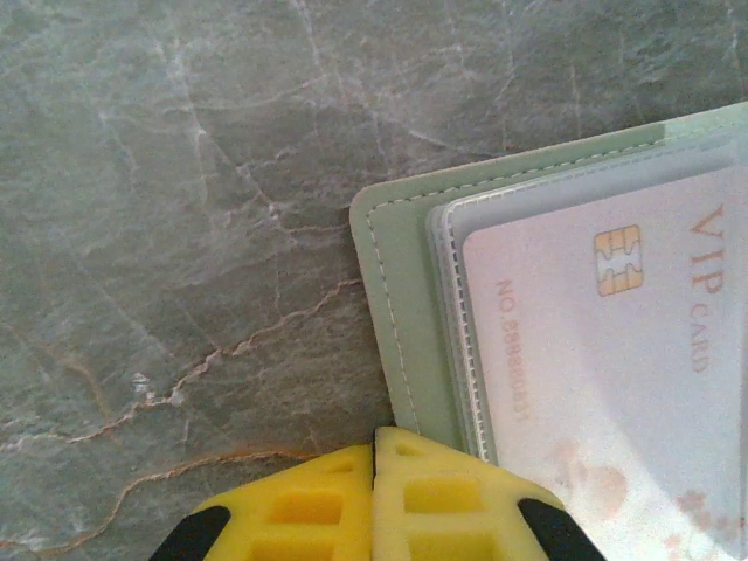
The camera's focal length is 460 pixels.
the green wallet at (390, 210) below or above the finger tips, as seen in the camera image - Above.
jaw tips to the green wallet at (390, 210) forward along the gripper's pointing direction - 7 millimetres.
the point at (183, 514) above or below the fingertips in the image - Below.
